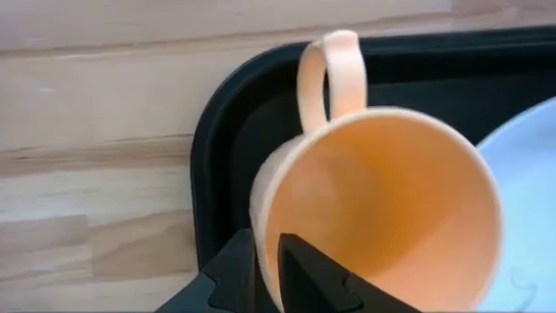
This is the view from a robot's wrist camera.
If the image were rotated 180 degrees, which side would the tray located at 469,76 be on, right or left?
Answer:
Left
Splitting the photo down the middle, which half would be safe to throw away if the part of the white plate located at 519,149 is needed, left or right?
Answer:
Left
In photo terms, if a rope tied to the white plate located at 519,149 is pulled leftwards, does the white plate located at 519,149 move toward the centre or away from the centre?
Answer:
Toward the centre
